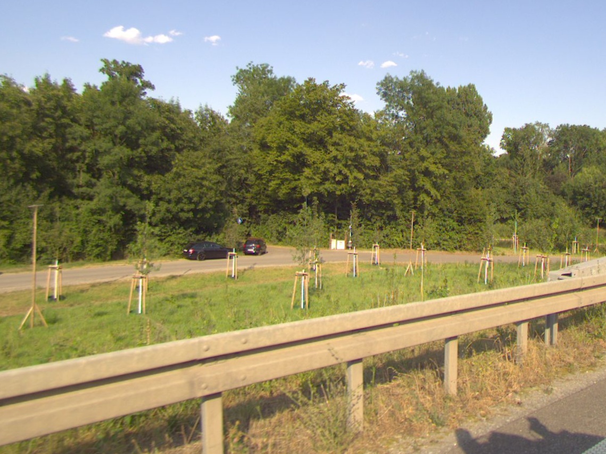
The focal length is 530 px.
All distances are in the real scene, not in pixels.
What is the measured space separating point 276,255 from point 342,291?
2044cm

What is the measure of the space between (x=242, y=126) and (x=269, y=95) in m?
7.04

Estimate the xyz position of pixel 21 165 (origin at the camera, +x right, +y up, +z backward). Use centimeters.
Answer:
(-2146, 469, -4402)

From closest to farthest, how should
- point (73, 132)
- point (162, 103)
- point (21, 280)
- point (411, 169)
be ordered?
point (21, 280), point (73, 132), point (162, 103), point (411, 169)

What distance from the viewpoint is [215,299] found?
1084 inches

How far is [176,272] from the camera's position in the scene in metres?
39.6

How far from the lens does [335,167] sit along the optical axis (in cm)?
5181

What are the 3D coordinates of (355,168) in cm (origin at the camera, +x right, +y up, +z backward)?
(524, 562, -5222)

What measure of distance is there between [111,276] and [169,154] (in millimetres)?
15784

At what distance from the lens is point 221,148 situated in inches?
2367

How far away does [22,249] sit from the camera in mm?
41732

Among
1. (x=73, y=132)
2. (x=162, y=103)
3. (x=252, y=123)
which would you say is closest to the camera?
(x=73, y=132)

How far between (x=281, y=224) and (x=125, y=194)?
1955 centimetres

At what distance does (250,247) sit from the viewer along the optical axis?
164 feet

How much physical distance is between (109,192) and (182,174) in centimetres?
580

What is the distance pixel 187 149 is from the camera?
5141 centimetres

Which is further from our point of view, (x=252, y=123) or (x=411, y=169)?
(x=252, y=123)

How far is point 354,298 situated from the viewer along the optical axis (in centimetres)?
2651

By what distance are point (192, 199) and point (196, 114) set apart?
21.0 m

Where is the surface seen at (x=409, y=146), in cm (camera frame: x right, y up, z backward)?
(1139, 832, -5528)

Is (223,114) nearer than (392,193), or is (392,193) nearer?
(392,193)

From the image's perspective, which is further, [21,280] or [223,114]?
[223,114]

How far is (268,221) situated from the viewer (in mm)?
61666
